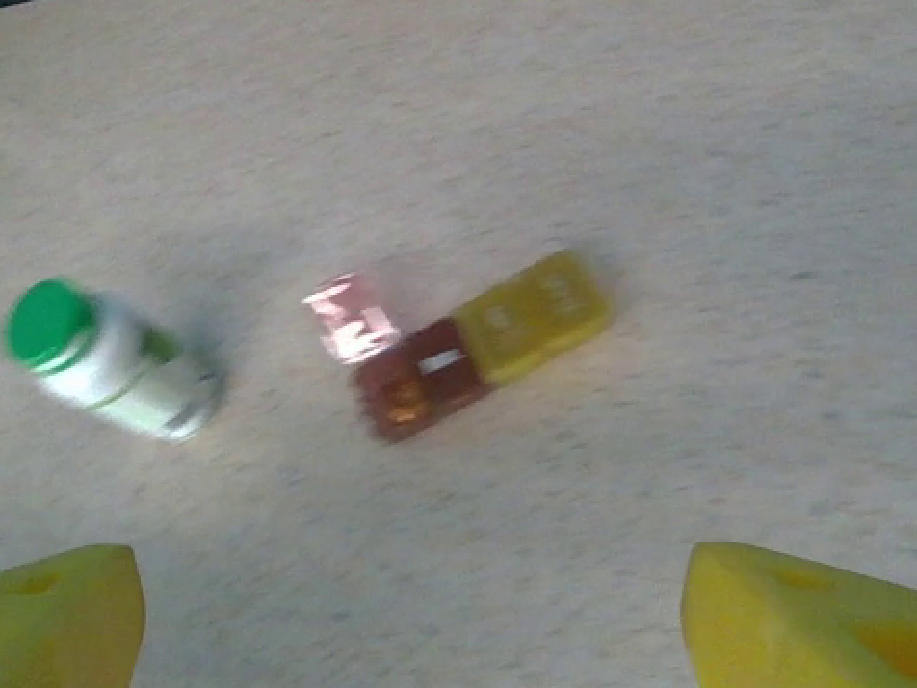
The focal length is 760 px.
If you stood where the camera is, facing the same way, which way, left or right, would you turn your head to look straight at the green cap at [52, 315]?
left
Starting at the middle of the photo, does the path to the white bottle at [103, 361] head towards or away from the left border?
towards
